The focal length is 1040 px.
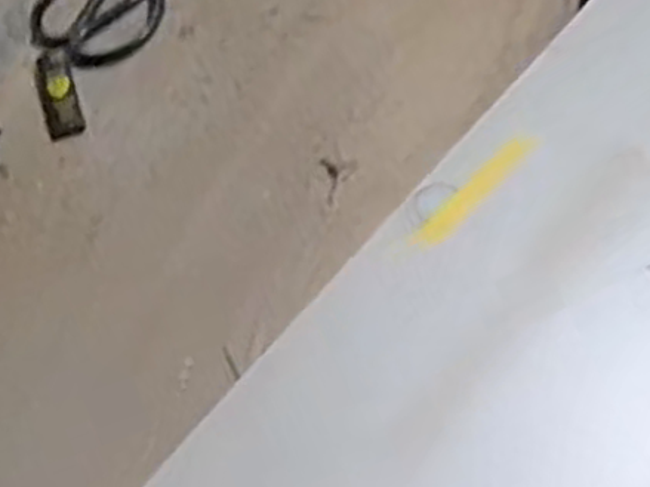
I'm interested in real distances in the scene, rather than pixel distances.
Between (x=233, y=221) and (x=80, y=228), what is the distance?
105 mm

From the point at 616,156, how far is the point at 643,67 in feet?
0.27

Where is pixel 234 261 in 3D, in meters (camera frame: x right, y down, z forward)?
(-0.059, 0.012, 0.678)

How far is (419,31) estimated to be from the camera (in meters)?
0.80

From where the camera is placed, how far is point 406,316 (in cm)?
62.5

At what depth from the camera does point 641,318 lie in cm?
63.0

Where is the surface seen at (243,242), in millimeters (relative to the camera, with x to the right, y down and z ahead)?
(-54, -1, 686)

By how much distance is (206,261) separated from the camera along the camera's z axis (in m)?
0.68

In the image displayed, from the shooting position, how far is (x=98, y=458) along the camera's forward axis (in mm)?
616

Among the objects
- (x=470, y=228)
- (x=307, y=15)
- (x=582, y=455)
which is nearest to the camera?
(x=582, y=455)

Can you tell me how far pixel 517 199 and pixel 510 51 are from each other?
0.526 feet

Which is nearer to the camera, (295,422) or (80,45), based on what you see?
(295,422)

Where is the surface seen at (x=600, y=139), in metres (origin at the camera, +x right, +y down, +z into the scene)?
(0.185, -0.069, 0.704)

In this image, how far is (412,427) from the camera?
0.59 m

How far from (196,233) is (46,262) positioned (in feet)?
0.33

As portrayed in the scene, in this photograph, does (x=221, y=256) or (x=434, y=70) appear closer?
(x=221, y=256)

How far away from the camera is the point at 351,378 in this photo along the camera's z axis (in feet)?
1.99

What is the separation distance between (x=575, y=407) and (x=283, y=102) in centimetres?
31.2

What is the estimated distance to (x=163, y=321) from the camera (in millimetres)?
661

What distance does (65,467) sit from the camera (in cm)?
61.1

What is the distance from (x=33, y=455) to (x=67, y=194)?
19.7 cm

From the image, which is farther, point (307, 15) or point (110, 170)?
point (307, 15)

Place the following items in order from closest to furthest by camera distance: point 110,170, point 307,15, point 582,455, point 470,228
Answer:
point 582,455 → point 470,228 → point 110,170 → point 307,15
